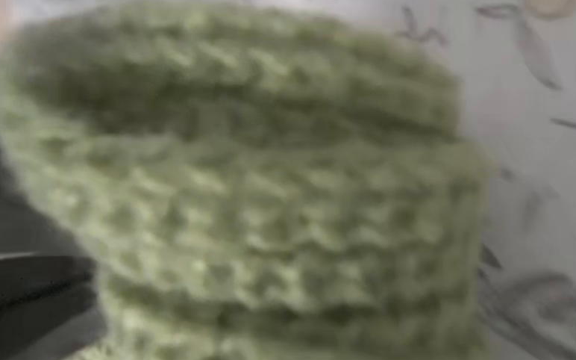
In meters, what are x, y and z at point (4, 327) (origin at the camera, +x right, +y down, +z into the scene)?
(-0.058, 0.029, 0.111)

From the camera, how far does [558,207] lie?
0.252 feet

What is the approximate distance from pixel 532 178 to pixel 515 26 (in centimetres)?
2.3

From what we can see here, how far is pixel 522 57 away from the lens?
0.08 metres

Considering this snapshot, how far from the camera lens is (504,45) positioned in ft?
0.26

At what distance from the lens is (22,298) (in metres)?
0.12

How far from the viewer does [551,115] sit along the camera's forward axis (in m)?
0.08

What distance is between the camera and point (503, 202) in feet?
0.27

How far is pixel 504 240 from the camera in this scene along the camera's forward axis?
0.275 feet

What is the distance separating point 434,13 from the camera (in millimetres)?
88

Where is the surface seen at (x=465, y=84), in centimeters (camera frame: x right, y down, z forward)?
(3.1, -1.5, 8.6)
